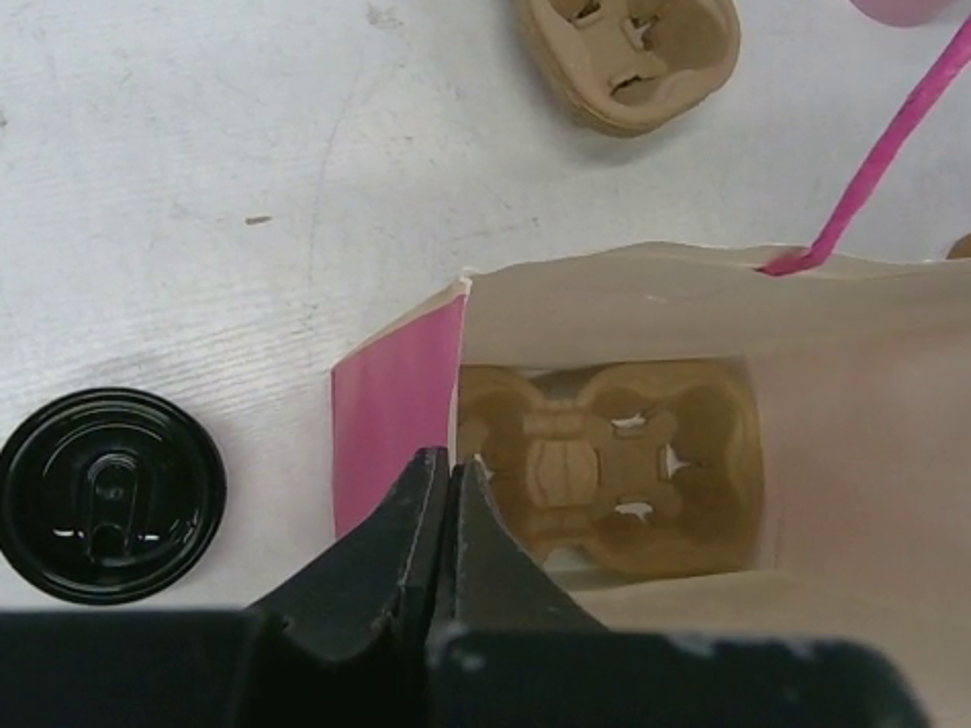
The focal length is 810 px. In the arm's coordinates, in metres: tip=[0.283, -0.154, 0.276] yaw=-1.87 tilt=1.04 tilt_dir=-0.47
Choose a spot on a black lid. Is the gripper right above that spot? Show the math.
Black lid: at (109, 483)
Spot straight below the gripper: (332, 479)
Error right in the image: about -0.096 m
Error up in the image: about -0.004 m
Image right, in the arm's axes = (cos(yaw), sin(yaw)) = (cos(-1.87), sin(-1.87)) = (-0.295, -0.956)
Image up, in the arm's axes = (-sin(yaw), cos(yaw)) = (0.956, -0.295)
Move = error right * image right + error up * image up = -0.096 * (-0.295, -0.956) + (-0.004) * (0.956, -0.295) = (0.024, 0.093) m
Target = tip + move = (0.283, -0.154) + (0.024, 0.093) = (0.307, -0.061) m
Length of the move = sqrt(0.024^2 + 0.093^2) = 0.096 m
Lined up (within 0.02 m)? 0.096 >= 0.02, so no
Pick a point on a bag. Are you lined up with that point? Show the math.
Bag: at (941, 442)
Spot straight below the gripper: (332, 479)
Error right in the image: about 0.228 m
Error up in the image: about 0.016 m
Image right, in the arm's axes = (cos(yaw), sin(yaw)) = (cos(-1.87), sin(-1.87)) = (-0.295, -0.956)
Image up, in the arm's axes = (-sin(yaw), cos(yaw)) = (0.956, -0.295)
Move = error right * image right + error up * image up = 0.228 * (-0.295, -0.956) + 0.016 * (0.956, -0.295) = (-0.052, -0.223) m
Target = tip + move = (0.283, -0.154) + (-0.052, -0.223) = (0.231, -0.377) m
Length of the move = sqrt((-0.052)^2 + (-0.223)^2) = 0.229 m
Lined up (within 0.02 m)? 0.229 >= 0.02, so no
